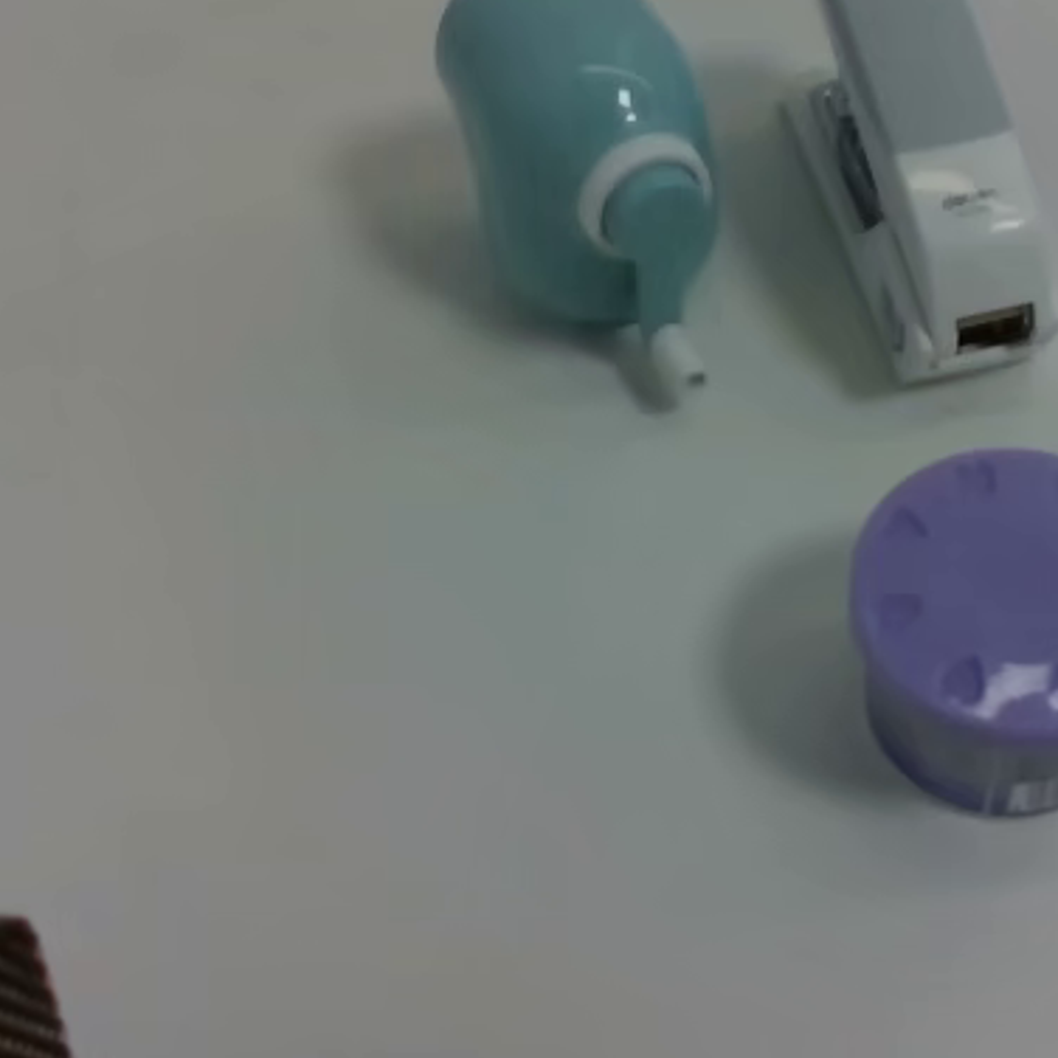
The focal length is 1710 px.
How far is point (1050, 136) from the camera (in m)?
0.543
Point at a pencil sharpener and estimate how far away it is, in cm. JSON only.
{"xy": [1017, 600], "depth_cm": 36.4}
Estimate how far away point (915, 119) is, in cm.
44.3
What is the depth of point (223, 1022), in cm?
36.5
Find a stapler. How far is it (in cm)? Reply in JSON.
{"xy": [924, 125], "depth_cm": 44.2}
